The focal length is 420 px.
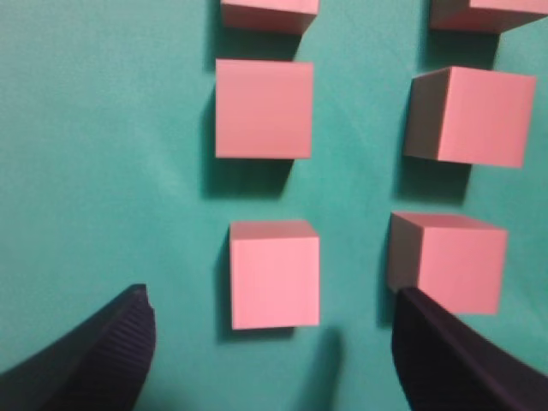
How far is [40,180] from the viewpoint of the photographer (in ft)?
0.514

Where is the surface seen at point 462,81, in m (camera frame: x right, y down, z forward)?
(0.061, -0.035, 0.138)

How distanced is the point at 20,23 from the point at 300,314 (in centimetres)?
14.2

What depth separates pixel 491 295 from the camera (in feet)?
0.486

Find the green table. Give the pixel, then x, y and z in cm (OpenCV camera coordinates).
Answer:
(102, 171), at (-6.5, -0.7, 15.9)

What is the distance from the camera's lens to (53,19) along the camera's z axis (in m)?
0.150

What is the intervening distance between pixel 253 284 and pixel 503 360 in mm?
79

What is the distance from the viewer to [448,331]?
90 millimetres

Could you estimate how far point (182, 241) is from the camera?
16.5 cm

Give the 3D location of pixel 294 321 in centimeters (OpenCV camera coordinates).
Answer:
(0.7, 4.5, 14.4)

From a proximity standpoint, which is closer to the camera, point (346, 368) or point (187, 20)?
point (187, 20)

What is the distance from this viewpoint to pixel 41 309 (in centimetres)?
16.2

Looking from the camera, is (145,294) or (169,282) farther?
(169,282)

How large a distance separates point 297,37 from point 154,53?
53mm

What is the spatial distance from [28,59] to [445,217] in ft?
0.542

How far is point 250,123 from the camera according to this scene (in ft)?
0.446

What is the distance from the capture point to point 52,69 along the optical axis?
0.500ft
